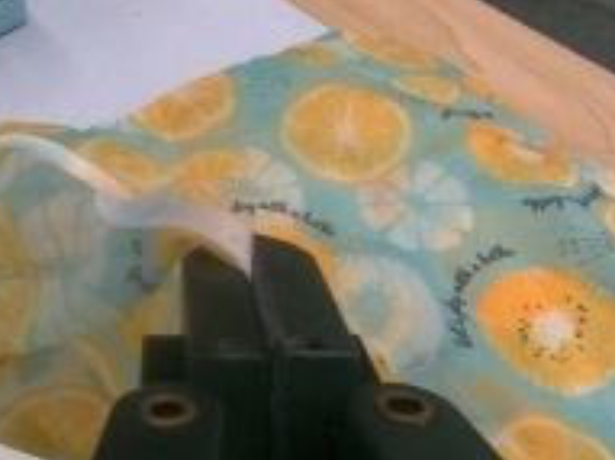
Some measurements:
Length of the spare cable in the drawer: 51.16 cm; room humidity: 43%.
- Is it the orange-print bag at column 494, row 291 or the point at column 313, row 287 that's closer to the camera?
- Closer: the point at column 313, row 287
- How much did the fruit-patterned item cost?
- The photo can't tell.
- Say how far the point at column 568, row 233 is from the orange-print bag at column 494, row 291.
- 3.7 centimeters or so.
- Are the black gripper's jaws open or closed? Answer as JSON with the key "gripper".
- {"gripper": "closed"}
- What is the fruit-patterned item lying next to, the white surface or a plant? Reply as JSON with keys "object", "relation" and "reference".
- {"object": "fruit-patterned item", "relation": "next to", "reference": "white surface"}
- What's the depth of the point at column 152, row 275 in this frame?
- The point at column 152, row 275 sits about 15.7 centimeters away.
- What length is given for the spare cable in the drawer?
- 51.16 cm
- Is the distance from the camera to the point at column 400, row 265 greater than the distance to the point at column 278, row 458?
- yep
